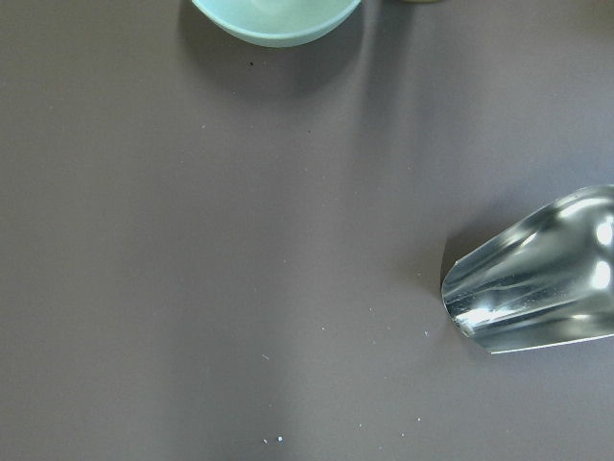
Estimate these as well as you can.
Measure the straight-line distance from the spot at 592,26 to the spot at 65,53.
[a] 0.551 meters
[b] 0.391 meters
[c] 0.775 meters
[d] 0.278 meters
[b] 0.391 meters
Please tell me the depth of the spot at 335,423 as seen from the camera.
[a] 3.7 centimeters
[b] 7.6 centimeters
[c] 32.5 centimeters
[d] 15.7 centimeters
[c] 32.5 centimeters
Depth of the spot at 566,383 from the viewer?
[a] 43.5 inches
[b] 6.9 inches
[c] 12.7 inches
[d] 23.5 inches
[c] 12.7 inches
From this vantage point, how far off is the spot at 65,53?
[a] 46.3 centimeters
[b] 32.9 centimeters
[b] 32.9 centimeters
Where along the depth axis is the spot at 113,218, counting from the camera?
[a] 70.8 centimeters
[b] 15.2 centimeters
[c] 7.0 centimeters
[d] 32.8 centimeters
[d] 32.8 centimeters
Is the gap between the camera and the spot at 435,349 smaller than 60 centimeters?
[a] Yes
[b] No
[a] Yes
